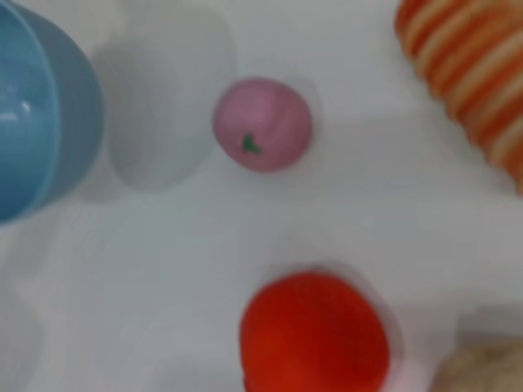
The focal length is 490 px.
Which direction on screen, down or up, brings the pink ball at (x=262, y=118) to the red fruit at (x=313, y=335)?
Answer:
down
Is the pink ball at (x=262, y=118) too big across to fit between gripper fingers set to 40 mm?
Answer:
yes
